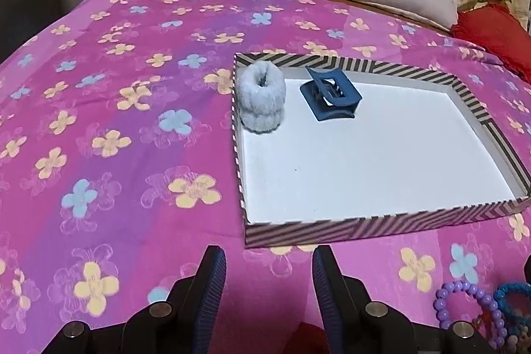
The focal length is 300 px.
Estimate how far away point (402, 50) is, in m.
0.442
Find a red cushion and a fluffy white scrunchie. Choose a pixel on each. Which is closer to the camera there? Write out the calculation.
Red cushion: at (487, 26), depth ≈ 62.0 cm
Fluffy white scrunchie: at (252, 100), depth ≈ 25.8 cm
Comparison: 25.8 < 62.0
Closer to the camera: fluffy white scrunchie
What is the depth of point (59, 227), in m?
0.208
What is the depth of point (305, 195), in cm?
25.1
